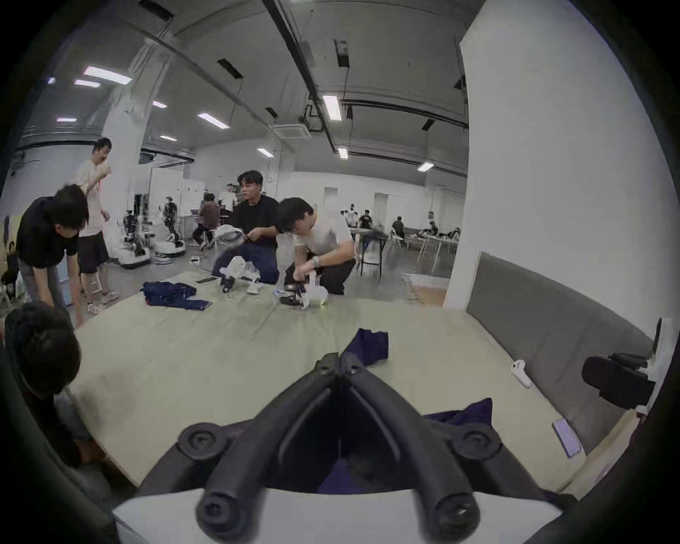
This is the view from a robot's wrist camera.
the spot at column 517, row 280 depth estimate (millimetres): 684
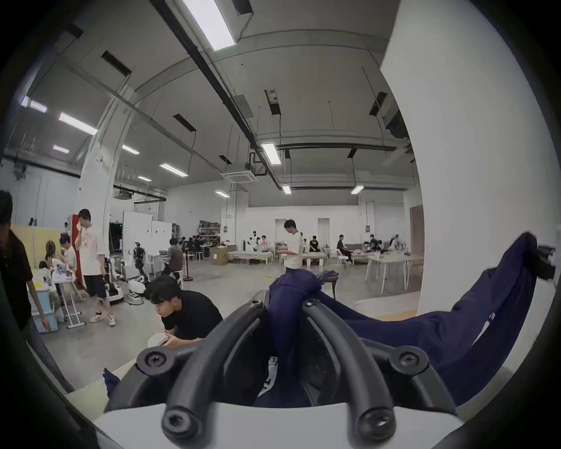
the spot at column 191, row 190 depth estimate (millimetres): 8796
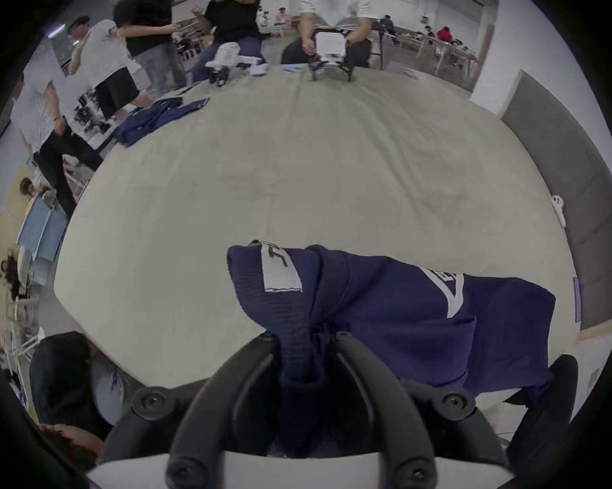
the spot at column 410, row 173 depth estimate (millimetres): 302
